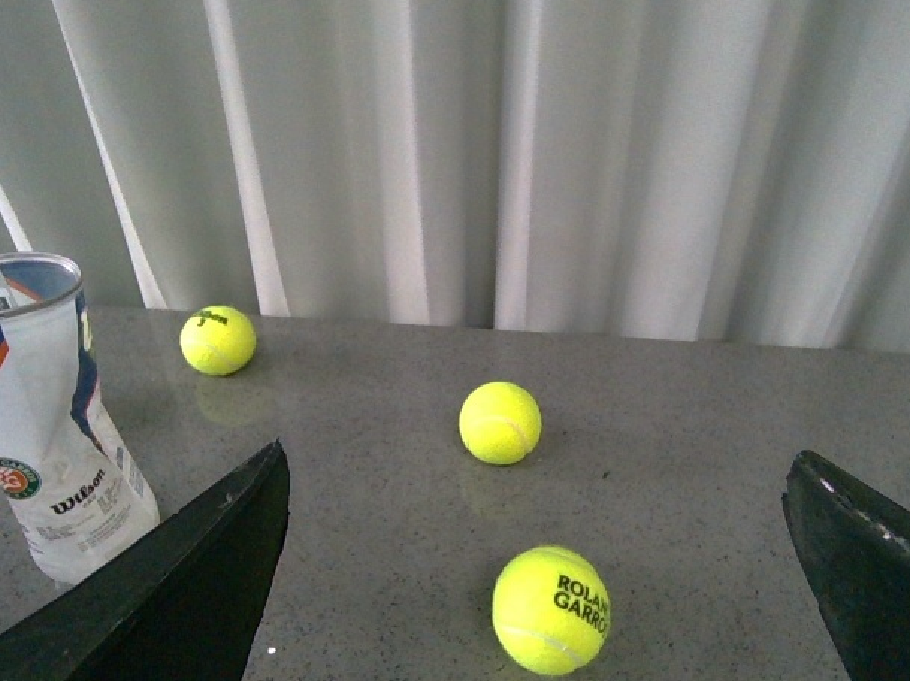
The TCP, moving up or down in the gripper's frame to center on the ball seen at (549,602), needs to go 21.7 cm down.
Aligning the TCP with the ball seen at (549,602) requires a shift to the right.
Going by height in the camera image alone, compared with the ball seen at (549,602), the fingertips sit higher.
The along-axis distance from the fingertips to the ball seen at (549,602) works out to 12.6 cm.
